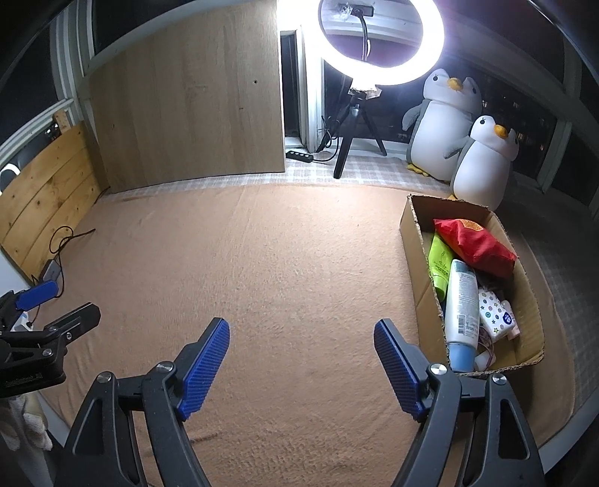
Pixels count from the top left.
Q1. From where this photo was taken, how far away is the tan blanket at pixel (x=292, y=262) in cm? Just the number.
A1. 32

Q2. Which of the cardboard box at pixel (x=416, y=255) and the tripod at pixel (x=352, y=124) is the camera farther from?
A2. tripod

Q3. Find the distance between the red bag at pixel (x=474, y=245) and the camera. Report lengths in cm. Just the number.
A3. 23

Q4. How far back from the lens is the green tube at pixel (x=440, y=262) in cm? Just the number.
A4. 27

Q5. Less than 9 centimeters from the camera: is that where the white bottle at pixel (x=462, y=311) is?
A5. no

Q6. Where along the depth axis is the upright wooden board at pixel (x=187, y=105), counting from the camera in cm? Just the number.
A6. 38

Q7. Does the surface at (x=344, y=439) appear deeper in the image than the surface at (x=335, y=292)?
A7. no

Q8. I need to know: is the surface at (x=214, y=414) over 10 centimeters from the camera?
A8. yes

